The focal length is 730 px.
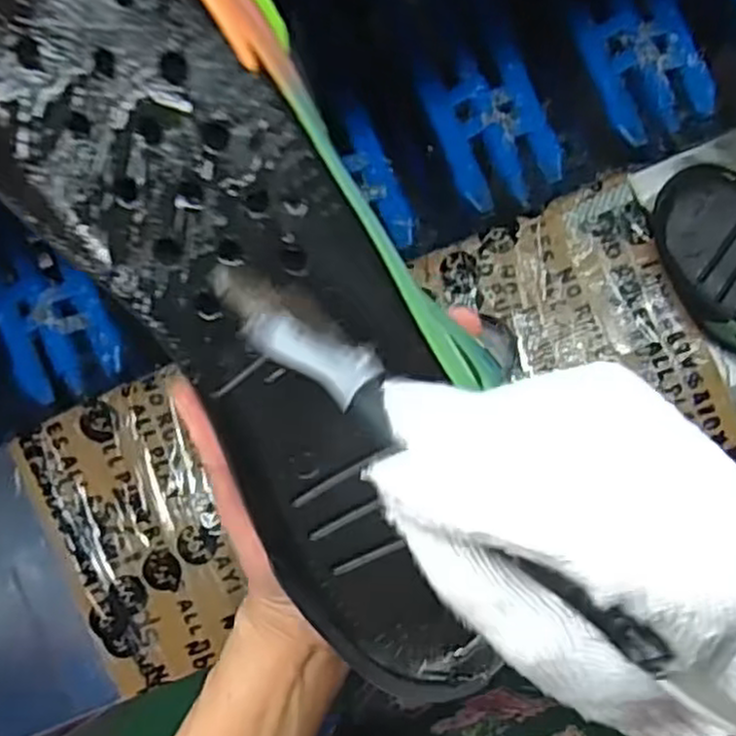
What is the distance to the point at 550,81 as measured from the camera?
2.712 feet

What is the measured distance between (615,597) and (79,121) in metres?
0.20

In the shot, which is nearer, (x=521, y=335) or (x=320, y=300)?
(x=320, y=300)

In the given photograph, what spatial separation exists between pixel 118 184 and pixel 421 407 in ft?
0.37

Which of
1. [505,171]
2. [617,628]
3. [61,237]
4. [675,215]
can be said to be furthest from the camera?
[505,171]

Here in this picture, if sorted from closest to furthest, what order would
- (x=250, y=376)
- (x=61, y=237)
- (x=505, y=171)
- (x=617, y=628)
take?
(x=617, y=628)
(x=61, y=237)
(x=250, y=376)
(x=505, y=171)

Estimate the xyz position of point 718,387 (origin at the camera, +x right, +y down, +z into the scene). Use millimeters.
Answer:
(287, 14, 571)

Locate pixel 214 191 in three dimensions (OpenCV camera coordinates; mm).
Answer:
(-43, -50, 241)

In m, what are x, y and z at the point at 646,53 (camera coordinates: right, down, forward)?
(0.239, -0.263, 0.642)

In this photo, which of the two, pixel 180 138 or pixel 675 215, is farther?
pixel 675 215

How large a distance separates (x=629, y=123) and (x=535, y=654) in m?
0.56

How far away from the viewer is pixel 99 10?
227 millimetres

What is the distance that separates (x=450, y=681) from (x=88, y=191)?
21.4 cm

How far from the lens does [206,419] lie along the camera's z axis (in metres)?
0.26

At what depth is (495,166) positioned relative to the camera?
0.66 meters

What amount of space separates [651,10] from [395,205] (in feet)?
0.90

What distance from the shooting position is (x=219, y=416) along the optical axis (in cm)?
26.3

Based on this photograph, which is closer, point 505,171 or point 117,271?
point 117,271

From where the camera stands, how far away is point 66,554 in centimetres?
65.8

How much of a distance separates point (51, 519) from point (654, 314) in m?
0.53

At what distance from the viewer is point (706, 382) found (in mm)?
575

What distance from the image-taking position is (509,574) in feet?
0.64

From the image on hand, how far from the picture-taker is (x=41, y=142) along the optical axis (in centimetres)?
23.7
